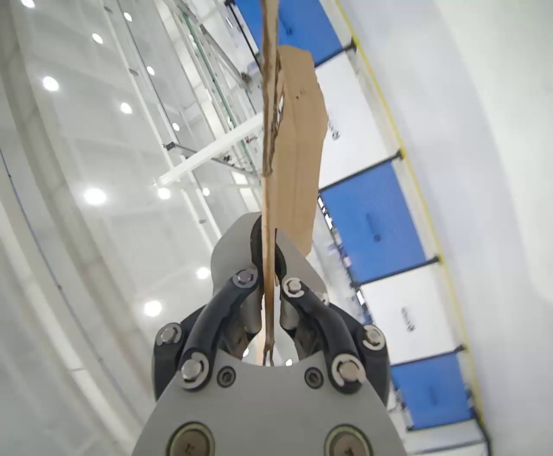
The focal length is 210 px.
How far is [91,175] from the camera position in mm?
3038

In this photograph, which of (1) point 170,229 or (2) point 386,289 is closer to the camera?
(2) point 386,289

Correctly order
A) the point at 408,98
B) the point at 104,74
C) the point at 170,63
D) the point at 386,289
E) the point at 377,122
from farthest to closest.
the point at 170,63, the point at 104,74, the point at 386,289, the point at 377,122, the point at 408,98

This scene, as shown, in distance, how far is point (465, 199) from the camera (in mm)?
1582

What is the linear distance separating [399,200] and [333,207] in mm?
807

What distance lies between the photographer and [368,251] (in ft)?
9.072

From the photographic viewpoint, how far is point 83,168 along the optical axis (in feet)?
9.733

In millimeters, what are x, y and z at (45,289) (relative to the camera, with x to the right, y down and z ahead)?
(-2977, 749, 2530)

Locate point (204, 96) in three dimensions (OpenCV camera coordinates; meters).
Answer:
(-1.805, -3.801, 5.599)

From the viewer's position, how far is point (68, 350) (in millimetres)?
2665

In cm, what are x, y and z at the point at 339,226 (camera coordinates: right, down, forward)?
(95.5, -8.9, 281.1)

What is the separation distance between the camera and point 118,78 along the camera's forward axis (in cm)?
391.0

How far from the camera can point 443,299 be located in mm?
2557

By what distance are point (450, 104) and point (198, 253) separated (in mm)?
4253

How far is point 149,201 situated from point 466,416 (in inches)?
236.07

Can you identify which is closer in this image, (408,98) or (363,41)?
(408,98)

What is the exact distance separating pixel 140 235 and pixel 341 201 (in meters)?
3.250

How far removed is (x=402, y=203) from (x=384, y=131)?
2.972 feet

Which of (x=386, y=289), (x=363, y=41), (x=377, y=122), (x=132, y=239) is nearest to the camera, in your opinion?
(x=363, y=41)

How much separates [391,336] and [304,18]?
14.019ft

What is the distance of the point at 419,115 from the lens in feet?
5.644

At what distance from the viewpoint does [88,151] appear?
3.089m

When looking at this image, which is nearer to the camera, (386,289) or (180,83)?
(386,289)
